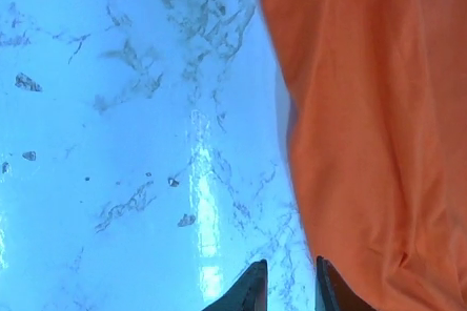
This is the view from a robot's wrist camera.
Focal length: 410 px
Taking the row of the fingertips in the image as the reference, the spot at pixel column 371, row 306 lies below it.
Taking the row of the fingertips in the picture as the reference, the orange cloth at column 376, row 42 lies above it.
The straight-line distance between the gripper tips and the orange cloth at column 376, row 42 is 7 inches.
